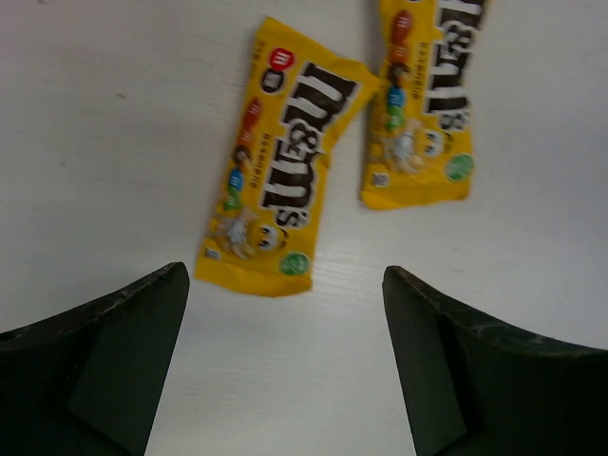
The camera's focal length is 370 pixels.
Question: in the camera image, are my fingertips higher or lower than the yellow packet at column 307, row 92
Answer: lower

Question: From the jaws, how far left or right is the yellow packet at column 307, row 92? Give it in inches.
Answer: 0.4 inches right

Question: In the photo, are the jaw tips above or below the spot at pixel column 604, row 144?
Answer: below

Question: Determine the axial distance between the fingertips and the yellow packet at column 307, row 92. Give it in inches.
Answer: 3.0 inches

